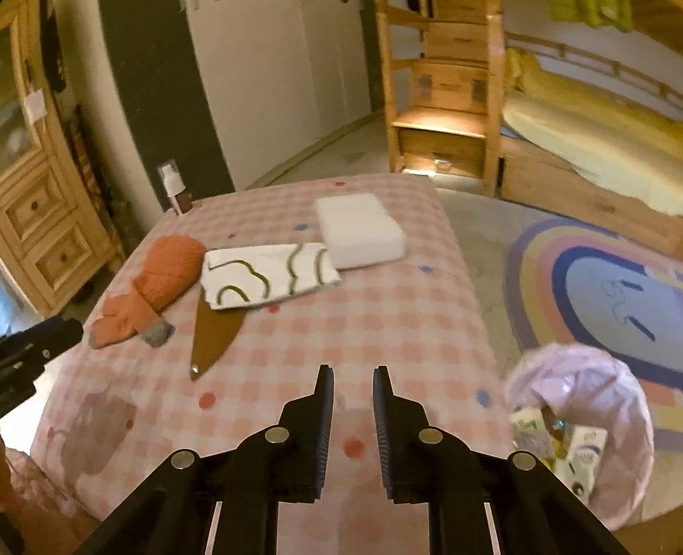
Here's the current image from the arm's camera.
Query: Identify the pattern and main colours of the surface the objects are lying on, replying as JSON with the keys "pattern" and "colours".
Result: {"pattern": "checked with scattered dots", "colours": ["pink", "white"]}
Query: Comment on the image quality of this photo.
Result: The photo is somewhat soft and grainy, with fine detail smeared.
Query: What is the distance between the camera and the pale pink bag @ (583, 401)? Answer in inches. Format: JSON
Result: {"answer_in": 13.3}
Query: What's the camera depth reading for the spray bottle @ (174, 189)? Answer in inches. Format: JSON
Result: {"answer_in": 16.8}
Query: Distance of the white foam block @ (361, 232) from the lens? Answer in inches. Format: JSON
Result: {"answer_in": 10.9}
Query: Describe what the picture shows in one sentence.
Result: Black gripper jaws reach over a pink checked cloth holding an orange knitted item, a patterned white cloth, a white block and a small bottle, with a lined bin and a wooden bunk bed beyond.
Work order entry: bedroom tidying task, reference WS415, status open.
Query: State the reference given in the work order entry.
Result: The work order reference is WS415.
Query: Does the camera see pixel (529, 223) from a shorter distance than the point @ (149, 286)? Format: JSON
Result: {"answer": false}
